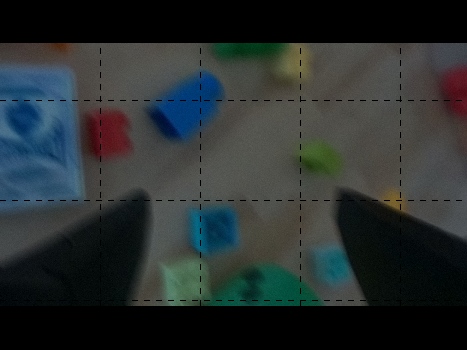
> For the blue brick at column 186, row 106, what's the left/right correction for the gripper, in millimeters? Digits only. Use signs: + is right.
-32
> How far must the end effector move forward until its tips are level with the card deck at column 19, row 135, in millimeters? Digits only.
110
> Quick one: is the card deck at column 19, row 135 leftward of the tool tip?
Yes
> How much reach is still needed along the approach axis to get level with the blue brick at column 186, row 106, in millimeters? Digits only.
158
